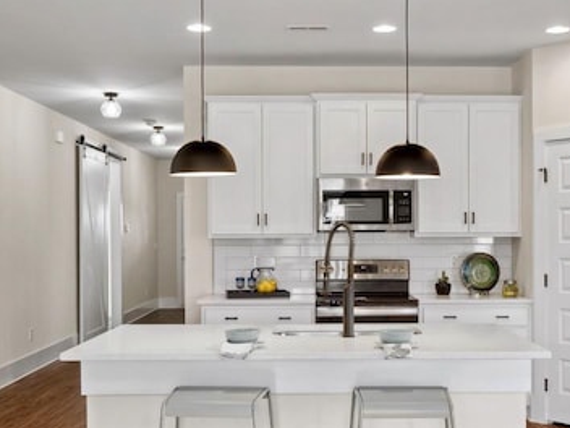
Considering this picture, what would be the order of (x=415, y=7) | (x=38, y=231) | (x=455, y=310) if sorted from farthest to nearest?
(x=38, y=231) > (x=455, y=310) > (x=415, y=7)

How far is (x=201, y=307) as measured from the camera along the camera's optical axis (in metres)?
5.62

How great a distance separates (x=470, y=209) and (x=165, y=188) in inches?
319

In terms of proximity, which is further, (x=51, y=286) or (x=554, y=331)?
(x=51, y=286)

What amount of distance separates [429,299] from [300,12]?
2.21 m

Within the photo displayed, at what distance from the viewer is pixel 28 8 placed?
4719 millimetres

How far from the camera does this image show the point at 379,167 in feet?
12.0

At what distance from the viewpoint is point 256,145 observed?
19.1ft

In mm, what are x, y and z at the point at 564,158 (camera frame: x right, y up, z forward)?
(1912, 383, 5339)

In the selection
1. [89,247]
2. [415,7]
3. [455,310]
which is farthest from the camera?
[89,247]

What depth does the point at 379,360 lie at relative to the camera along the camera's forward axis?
10.8ft

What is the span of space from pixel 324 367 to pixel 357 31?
2555 mm

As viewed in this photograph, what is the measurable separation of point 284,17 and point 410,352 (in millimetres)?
2472

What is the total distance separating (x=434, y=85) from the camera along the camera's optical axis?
606 cm

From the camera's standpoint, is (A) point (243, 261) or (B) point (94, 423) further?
(A) point (243, 261)

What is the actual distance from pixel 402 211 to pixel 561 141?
4.02 feet

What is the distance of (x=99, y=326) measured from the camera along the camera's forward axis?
31.4 ft

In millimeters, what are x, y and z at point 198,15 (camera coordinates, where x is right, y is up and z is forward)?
(-505, 1164, 4791)

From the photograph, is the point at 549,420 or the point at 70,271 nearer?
the point at 549,420

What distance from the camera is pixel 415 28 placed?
16.5 ft

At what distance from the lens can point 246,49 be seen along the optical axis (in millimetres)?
5597

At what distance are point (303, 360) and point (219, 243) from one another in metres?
2.96

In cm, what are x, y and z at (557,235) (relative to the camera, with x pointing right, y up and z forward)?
(189, -15, 537)
